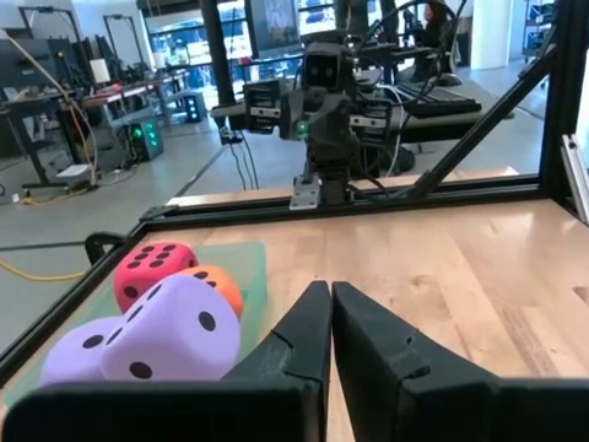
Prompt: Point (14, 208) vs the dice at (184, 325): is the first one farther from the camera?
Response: Yes.

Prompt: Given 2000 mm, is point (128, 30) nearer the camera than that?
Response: No.

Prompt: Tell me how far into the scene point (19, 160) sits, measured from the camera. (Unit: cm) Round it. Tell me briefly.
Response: The z-distance from the camera to point (19, 160) is 475 cm.

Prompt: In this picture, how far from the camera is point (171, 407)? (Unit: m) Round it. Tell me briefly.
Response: In this image, the depth of point (171, 407) is roughly 0.04 m.

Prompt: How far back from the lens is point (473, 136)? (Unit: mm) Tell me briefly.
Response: In camera coordinates, point (473, 136) has a depth of 654 mm.

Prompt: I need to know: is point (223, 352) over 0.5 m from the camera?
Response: No.

